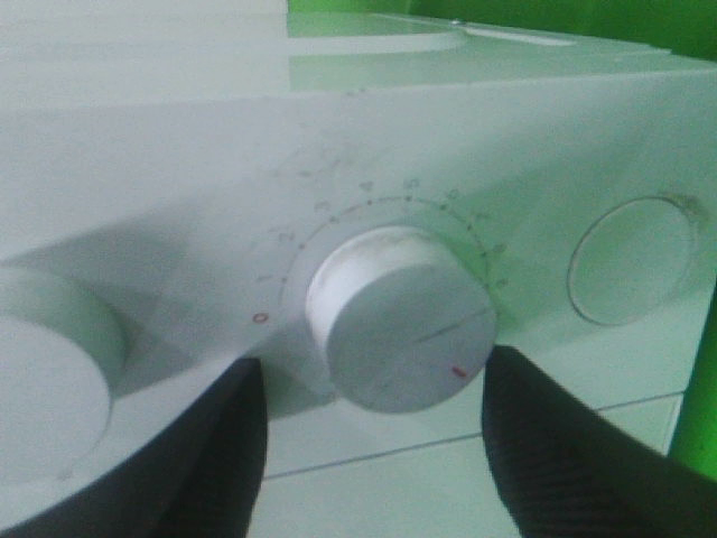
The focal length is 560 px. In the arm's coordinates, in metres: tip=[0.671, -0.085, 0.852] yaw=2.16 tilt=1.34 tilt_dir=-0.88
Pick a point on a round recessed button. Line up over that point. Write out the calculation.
Round recessed button: at (633, 261)
Spot straight below the gripper: (360, 394)
Offset right in the image ≈ -0.010 m, after correcting for the viewing angle (in raw pixels, the point is right of the landing spot)
Offset up in the image ≈ 0.020 m
Image right, in the arm's axes = (cos(yaw), sin(yaw)) = (cos(2.16), sin(2.16)) = (-0.556, 0.831)
Image up, in the arm's axes = (-sin(yaw), cos(yaw)) = (-0.831, -0.556)
Move = offset right × image right + offset up × image up = -0.010 × (-0.556, 0.831) + 0.020 × (-0.831, -0.556) = (-0.011, -0.019) m
New position = tip + move = (0.671, -0.085) + (-0.011, -0.019) = (0.660, -0.104) m
Distance to move = √((-0.011)² + (-0.019)²) = 0.022 m
Already lined up (within 0.02 m)? 0.022 ≥ 0.02, so no
